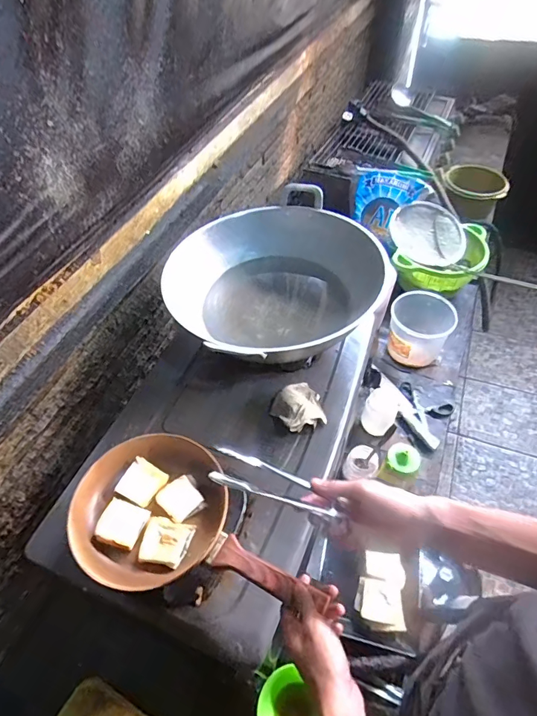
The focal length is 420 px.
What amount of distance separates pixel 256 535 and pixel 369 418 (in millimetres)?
392

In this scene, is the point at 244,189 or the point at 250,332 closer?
the point at 250,332

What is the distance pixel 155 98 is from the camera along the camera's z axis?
0.82 m

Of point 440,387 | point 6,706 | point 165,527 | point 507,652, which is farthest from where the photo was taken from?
point 440,387

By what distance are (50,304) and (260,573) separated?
530mm

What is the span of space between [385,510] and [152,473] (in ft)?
1.24

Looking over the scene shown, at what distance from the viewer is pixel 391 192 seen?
1.22 meters

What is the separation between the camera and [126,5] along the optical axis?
696 mm

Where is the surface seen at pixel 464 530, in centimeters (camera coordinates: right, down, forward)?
(20.6, 18.2, 44.6)

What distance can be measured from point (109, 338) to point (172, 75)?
54.3cm

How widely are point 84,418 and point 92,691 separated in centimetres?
44.4

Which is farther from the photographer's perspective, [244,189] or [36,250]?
[244,189]

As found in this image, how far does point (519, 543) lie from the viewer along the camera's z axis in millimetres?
425

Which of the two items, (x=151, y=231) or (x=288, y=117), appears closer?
(x=151, y=231)

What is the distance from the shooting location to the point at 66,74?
2.065 ft

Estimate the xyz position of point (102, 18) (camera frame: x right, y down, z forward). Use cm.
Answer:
(-26.1, -53.4, 66.5)

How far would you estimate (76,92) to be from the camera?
65.3 cm

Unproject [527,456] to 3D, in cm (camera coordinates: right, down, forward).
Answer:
(94.1, 35.9, 153.9)

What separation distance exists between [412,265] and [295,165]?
742 millimetres

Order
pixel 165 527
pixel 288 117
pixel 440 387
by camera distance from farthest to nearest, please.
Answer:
pixel 288 117, pixel 440 387, pixel 165 527

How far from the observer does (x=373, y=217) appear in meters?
1.30

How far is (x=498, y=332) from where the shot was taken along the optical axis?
1.90 m

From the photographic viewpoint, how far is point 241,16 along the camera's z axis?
1.05 metres
